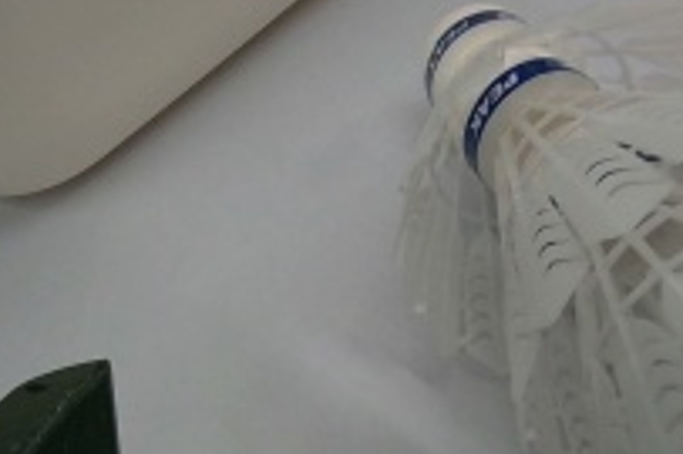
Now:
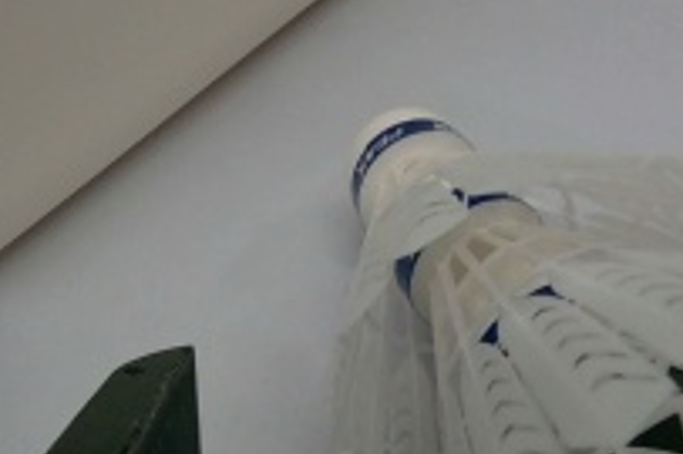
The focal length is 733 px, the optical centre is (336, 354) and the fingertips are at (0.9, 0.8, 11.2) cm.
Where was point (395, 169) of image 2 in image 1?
[461, 58]
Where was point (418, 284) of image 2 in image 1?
[484, 159]
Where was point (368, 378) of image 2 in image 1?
[443, 246]
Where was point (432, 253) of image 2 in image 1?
[493, 129]
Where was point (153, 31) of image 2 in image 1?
out of view
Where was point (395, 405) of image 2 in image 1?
[470, 270]
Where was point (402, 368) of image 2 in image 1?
[476, 240]
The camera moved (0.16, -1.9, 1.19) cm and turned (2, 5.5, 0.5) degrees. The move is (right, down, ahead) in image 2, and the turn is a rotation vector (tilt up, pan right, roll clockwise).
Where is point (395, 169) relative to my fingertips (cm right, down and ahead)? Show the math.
In image 1: (461, 58)
Lens distortion: small
With the camera's turn undone = (461, 58) rotated by (-2, -5.5, -0.5) degrees = (386, 90)
Parallax in y = 90 − 169 = -79 px
Pixels from centre = 90 − 354 = -264 px
Depth = (focal length × move down − pixels from centre × move ahead) ÷ parallax = (733 × (-1.9) − (-264) × 1.19) ÷ (-79) = (-1392.7 − (-314.16)) ÷ (-79) = -1078.54 ÷ (-79) = 13.7 cm
Right of the camera = (x − centre x) × depth ÷ focal length = (395 − 336) × 13.7 ÷ 733 = 1.1 cm
Down from the camera = (y − centre y) × depth ÷ focal length = (169 − 354) × 13.7 ÷ 733 = -3.5 cm
Offset = (right, down, depth) − fingertips = (1.1, -3.5, 13.7) − (0.9, 0.8, 11.2) = (0.2, -4.3, 2.5) cm
Between the fingers? no
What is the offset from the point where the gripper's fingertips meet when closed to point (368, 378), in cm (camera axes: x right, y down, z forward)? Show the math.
In image 1: (443, 246)
Lens distortion: small
With the camera's turn undone = (443, 246) rotated by (-2, -5.5, -0.5) degrees = (371, 272)
Parallax in y = 272 − 378 = -106 px
Pixels from centre = 272 − 354 = -82 px
Depth = (focal length × move down − pixels from centre × move ahead) ÷ parallax = (733 × (-1.9) − (-82) × 1.19) ÷ (-106) = (-1392.7 − (-97.58)) ÷ (-106) = -1295.12 ÷ (-106) = 12.2 cm
Right of the camera = (x − centre x) × depth ÷ focal length = (368 − 336) × 12.2 ÷ 733 = 0.5 cm
Down from the camera = (y − centre y) × depth ÷ focal length = (378 − 354) × 12.2 ÷ 733 = 0.4 cm
Offset = (right, down, depth) − fingertips = (0.5, 0.4, 12.2) − (0.9, 0.8, 11.2) = (-0.4, -0.4, 1.0) cm
Between the fingers? maybe
